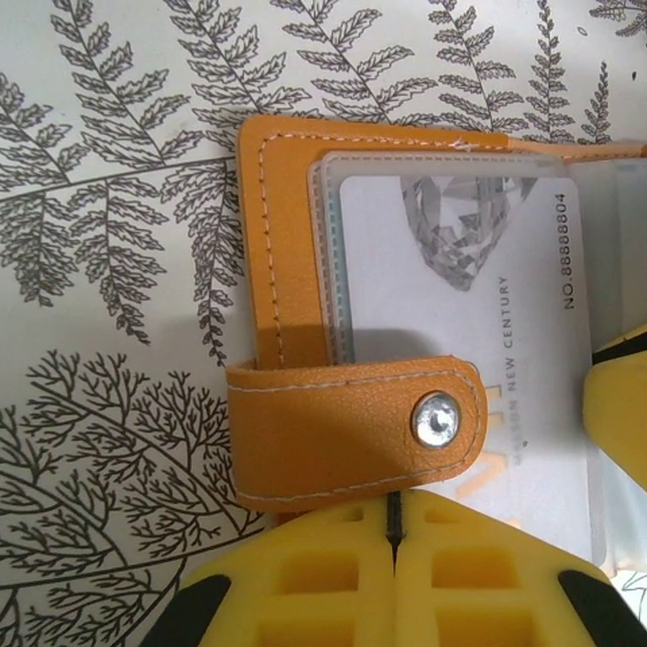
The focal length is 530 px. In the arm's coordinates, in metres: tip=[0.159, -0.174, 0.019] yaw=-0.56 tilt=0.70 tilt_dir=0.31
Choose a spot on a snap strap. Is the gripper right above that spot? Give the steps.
Snap strap: at (352, 432)
Where the gripper would land: (369, 503)
Offset right in the picture ≈ -0.011 m
Offset up in the picture ≈ 0.017 m
Picture right, in the arm's axes = (cos(yaw), sin(yaw)) = (cos(-0.56), sin(-0.56)) = (0.847, -0.531)
Picture up, in the arm's axes = (-sin(yaw), cos(yaw)) = (0.531, 0.847)
Move = offset right × picture right + offset up × picture up = -0.011 × (0.847, -0.531) + 0.017 × (0.531, 0.847) = (0.000, 0.020) m
Target = tip + move = (0.159, -0.174) + (0.000, 0.020) = (0.159, -0.154) m
Length of the move = √(0.000² + 0.020²) = 0.02000 m
Lined up (within 0.02 m)? 0.02000 ≥ 0.02, so no
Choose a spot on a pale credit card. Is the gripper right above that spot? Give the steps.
Pale credit card: at (475, 270)
Where the gripper would land: (369, 503)
Offset right in the picture ≈ 0.018 m
Offset up in the picture ≈ 0.046 m
Picture right, in the arm's axes = (cos(yaw), sin(yaw)) = (cos(-0.56), sin(-0.56)) = (0.847, -0.531)
Picture up, in the arm's axes = (-sin(yaw), cos(yaw)) = (0.531, 0.847)
Move = offset right × picture right + offset up × picture up = 0.018 × (0.847, -0.531) + 0.046 × (0.531, 0.847) = (0.040, 0.029) m
Target = tip + move = (0.159, -0.174) + (0.040, 0.029) = (0.199, -0.145) m
Length of the move = √(0.040² + 0.029²) = 0.049 m
Lined up (within 0.02 m)? 0.049 ≥ 0.02, so no
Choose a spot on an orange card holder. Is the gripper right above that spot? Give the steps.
Orange card holder: at (285, 270)
Where the gripper would land: (369, 503)
Offset right in the picture ≈ -0.018 m
Offset up in the picture ≈ 0.044 m
Picture right, in the arm's axes = (cos(yaw), sin(yaw)) = (cos(-0.56), sin(-0.56)) = (0.847, -0.531)
Picture up, in the arm's axes = (-sin(yaw), cos(yaw)) = (0.531, 0.847)
Move = offset right × picture right + offset up × picture up = -0.018 × (0.847, -0.531) + 0.044 × (0.531, 0.847) = (0.008, 0.047) m
Target = tip + move = (0.159, -0.174) + (0.008, 0.047) = (0.167, -0.127) m
Length of the move = √(0.008² + 0.047²) = 0.048 m
Lined up (within 0.02 m)? 0.048 ≥ 0.02, so no
